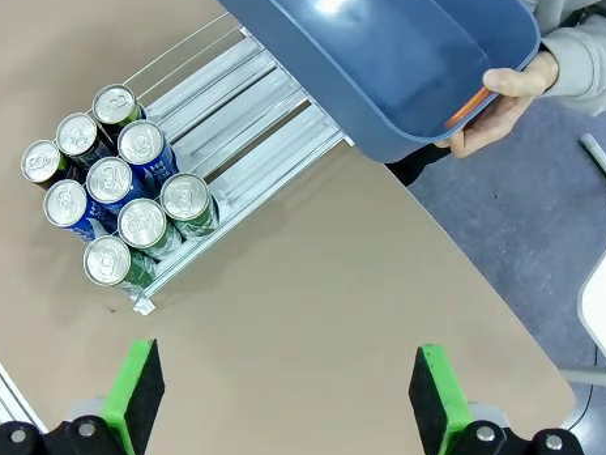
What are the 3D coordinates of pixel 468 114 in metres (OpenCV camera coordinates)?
(0.135, -0.091, 0.361)

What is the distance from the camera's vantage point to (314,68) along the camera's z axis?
372 millimetres

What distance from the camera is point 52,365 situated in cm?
55.5

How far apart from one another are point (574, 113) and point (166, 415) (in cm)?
191.7

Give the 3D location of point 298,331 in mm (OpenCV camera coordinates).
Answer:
(-5, 133, 597)

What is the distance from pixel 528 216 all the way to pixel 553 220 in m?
0.118

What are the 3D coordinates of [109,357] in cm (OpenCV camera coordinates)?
(-25.3, 17.2, 56.6)

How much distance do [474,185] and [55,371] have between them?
4.862ft

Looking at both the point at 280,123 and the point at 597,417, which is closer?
the point at 280,123

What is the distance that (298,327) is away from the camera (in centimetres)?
59.8

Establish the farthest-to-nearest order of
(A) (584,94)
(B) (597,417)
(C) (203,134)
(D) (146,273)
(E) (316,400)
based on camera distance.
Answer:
(B) (597,417)
(C) (203,134)
(E) (316,400)
(D) (146,273)
(A) (584,94)

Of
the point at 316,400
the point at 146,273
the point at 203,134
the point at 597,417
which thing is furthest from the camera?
the point at 597,417

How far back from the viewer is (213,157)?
24.58 inches

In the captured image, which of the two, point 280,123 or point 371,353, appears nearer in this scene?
point 371,353

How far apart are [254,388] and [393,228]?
0.283 meters

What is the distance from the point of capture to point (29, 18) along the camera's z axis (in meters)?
0.648

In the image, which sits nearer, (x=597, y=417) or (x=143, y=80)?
(x=143, y=80)

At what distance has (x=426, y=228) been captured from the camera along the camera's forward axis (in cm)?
64.0

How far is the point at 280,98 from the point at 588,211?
156.1 cm

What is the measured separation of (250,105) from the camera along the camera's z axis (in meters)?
0.644

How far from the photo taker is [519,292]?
1578mm

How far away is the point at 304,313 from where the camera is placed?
23.70 inches

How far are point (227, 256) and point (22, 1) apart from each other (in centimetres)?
58.4
